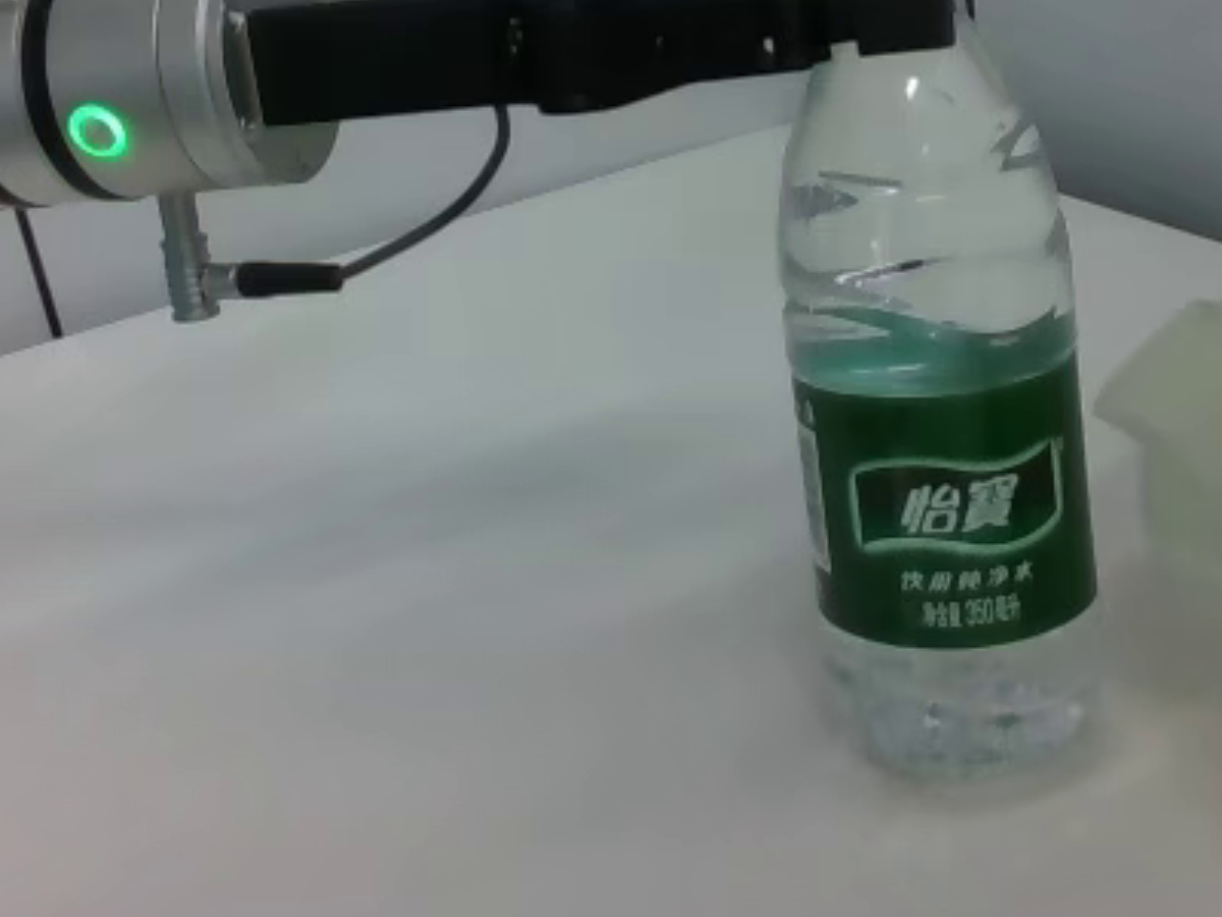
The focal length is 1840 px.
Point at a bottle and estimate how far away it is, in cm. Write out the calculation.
Position in the image: (924, 249)
Edges: (790, 346), (1073, 322)
Size in the image = √((1073 − 790)² + (346 − 322)²) = 284 px
True size ≈ 5.7 cm
Depth = focal length × true size / size in the image = 1840 × 5.7 / 284 = 36.9 cm
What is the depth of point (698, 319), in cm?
68.2
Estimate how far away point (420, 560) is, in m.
0.533
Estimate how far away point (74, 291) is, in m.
0.797
